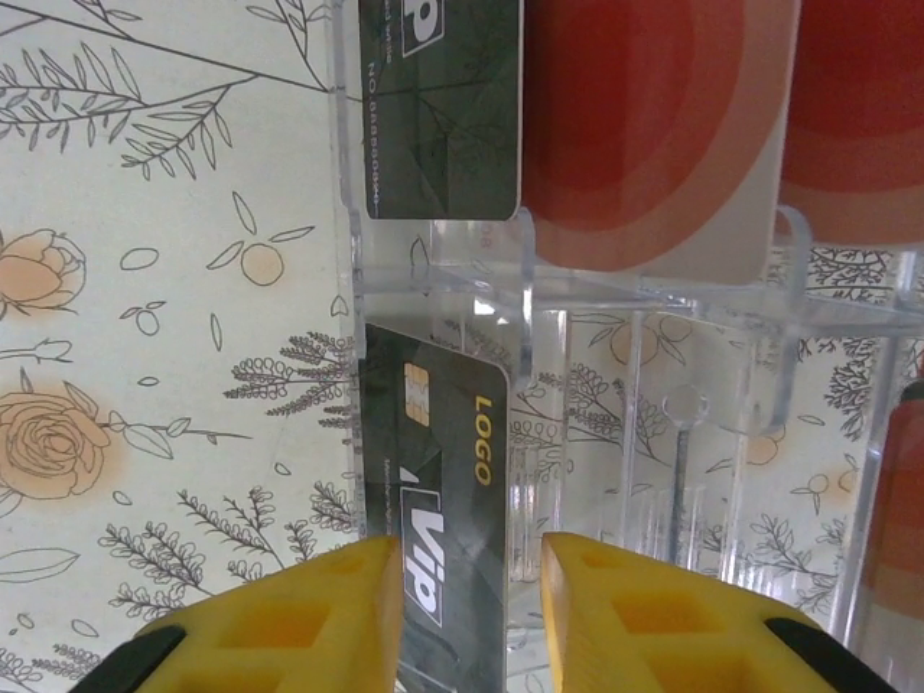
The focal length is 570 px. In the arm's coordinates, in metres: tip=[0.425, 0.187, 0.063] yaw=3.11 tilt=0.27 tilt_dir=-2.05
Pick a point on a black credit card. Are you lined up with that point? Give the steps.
Black credit card: at (441, 58)
Spot straight below the gripper: (469, 545)
Error right in the picture ≈ -0.003 m
Error up in the picture ≈ 0.081 m
Picture right, in the arm's axes = (cos(yaw), sin(yaw)) = (cos(3.11), sin(3.11)) = (-1.000, 0.032)
Picture up, in the arm's axes = (-sin(yaw), cos(yaw)) = (-0.032, -1.000)
Move = error right · picture right + error up · picture up = -0.003 · (-1.000, 0.032) + 0.081 · (-0.032, -1.000) = (0.000, -0.081) m
Target = tip + move = (0.425, 0.187) + (0.000, -0.081) = (0.425, 0.106) m
Distance to move = √(0.000² + (-0.081)²) = 0.081 m
Lined up (within 0.02 m)? 0.081 ≥ 0.02, so no
